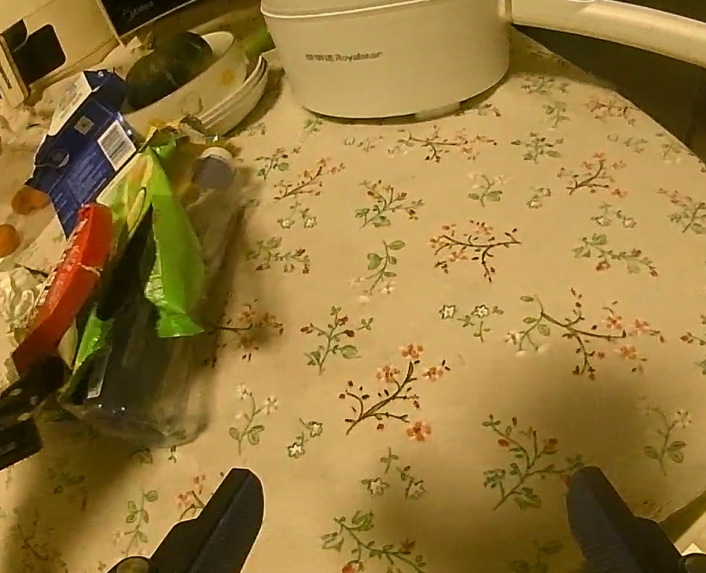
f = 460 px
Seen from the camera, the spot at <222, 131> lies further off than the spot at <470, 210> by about 130 millimetres.
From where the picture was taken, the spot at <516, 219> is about 285 millimetres away.
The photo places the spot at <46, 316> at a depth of 219 millimetres.
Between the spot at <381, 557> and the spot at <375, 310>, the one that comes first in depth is the spot at <381, 557>.
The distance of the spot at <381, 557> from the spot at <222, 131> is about 396 millimetres.
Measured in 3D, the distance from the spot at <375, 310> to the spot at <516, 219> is 110 millimetres.
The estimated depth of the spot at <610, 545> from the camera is 74 millimetres.
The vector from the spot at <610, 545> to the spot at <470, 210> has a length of 249 millimetres.
